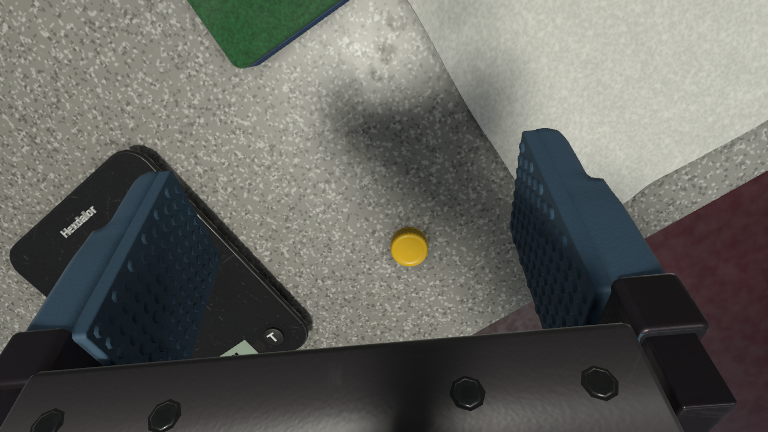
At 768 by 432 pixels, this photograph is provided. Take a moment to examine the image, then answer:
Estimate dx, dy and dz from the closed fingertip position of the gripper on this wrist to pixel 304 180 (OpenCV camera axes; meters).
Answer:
(-0.055, -0.024, 0.221)

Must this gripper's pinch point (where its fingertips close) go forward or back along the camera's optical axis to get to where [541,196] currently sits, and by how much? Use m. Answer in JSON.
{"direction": "back", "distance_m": 0.027}

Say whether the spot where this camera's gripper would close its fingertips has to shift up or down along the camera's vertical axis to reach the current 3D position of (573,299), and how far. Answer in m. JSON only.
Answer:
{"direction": "down", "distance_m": 0.021}

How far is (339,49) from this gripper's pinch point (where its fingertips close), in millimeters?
216

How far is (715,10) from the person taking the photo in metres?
0.29

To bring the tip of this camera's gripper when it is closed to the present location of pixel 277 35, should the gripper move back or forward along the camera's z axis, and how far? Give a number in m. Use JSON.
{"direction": "forward", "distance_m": 0.150}

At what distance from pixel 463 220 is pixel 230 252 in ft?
0.63

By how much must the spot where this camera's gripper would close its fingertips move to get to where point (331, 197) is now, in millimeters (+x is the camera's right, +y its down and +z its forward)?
(-34, -11, 225)

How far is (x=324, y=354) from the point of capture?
0.07 meters

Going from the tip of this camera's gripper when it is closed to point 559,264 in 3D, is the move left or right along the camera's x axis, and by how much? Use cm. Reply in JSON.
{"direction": "right", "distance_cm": 4.7}

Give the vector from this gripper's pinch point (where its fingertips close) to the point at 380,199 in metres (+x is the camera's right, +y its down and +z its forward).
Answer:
(0.006, -0.009, 0.224)

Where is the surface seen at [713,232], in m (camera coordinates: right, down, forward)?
(0.992, 0.050, 1.317)

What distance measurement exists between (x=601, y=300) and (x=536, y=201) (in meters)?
0.03

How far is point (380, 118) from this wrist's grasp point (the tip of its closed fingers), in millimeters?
211

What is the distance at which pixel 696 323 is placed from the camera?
0.227 ft

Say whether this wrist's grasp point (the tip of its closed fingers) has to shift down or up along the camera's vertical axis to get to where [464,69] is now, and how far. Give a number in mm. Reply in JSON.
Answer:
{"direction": "up", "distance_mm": 99}

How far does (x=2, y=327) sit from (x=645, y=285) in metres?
0.55

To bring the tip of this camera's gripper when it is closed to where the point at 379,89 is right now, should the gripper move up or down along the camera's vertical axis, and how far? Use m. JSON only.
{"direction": "up", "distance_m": 0.089}

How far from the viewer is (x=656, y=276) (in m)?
0.08

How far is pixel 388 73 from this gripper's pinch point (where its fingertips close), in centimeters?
21.2
